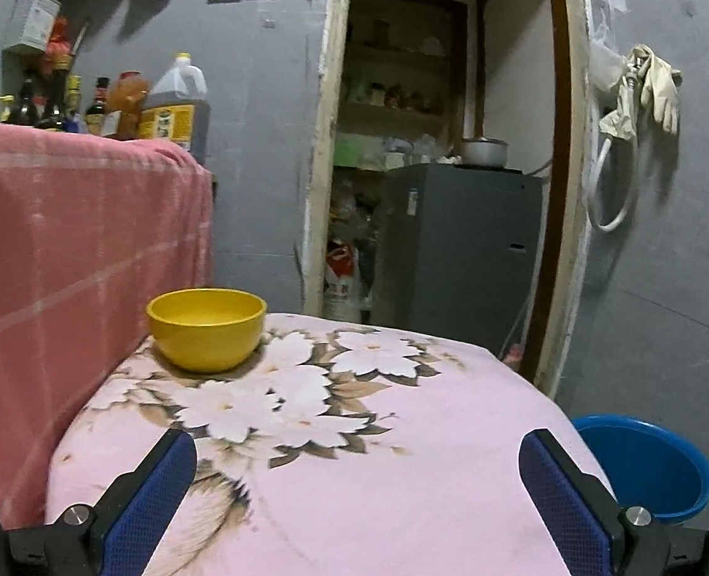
**Give the depth of the grey cabinet near column 452, row 252 relative to the camera. Reply in plain English.**
About 1.270 meters from the camera.

**So how far away from us is the bucket near column 645, row 473 in this picture? Reply in plain English.**
Close to 0.434 meters.

**Could you work out the distance between the bucket near column 645, row 473 and the grey cabinet near column 452, row 252? Reply in plain English.**
approx 0.944 meters

**Depth to the pink flowered tablecloth near column 352, row 527, please. Reply in plain English.**
0.194 meters from the camera.

